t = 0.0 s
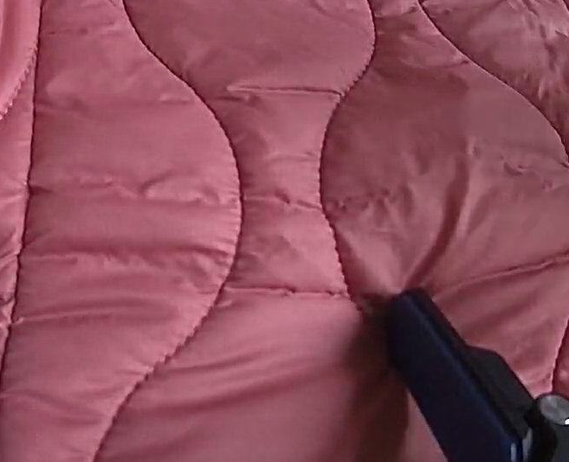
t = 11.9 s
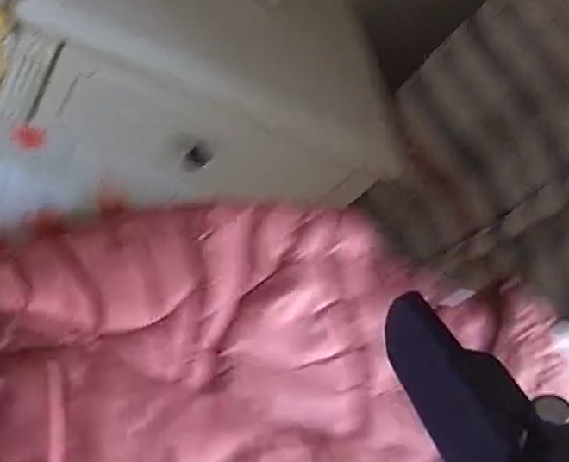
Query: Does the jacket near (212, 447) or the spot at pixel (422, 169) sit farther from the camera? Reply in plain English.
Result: the spot at pixel (422, 169)
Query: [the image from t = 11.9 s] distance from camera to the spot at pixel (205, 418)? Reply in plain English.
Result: Roughly 14.8cm.
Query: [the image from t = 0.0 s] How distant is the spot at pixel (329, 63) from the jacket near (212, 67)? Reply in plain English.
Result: approx 3.1cm
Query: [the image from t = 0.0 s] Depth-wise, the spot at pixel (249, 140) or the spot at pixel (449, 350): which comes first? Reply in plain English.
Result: The spot at pixel (449, 350) is closest.
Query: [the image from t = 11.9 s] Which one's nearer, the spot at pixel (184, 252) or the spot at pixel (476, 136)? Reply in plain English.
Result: That would be the spot at pixel (184, 252).
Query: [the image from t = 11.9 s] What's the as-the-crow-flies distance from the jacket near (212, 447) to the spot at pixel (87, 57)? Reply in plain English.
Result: About 48.3cm apart.
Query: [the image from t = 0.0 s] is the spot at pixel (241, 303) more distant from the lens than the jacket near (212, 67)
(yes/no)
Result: no
